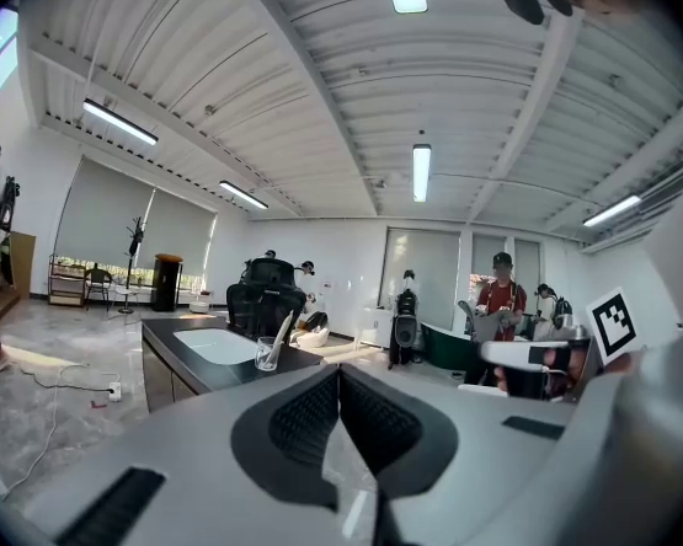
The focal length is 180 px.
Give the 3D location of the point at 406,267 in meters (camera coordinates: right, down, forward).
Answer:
(1.364, -0.117, 3.765)

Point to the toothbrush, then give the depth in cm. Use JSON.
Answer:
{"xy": [283, 326], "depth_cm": 58.7}

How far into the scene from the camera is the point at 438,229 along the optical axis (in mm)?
3626

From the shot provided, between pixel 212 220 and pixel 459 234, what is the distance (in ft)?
19.084

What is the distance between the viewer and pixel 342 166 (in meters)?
2.639

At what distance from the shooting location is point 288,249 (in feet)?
14.733

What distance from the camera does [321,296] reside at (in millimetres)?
4000

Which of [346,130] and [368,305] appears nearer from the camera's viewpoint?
[346,130]

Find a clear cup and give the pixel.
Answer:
(267, 356)

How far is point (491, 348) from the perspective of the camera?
170 millimetres

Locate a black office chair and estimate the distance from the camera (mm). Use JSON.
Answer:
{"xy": [267, 300], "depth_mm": 1126}

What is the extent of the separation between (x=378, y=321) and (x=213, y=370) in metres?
3.093

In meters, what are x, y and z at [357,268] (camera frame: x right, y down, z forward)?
(0.344, -0.093, 3.968)

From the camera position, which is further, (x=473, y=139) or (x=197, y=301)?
(x=197, y=301)

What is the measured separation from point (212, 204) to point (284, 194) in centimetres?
195.4

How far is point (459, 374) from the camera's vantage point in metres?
2.377

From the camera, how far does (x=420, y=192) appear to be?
7.943 feet

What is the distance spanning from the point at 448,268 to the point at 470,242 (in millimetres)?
724

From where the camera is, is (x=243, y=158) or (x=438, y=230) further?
(x=438, y=230)

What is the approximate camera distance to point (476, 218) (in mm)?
3251
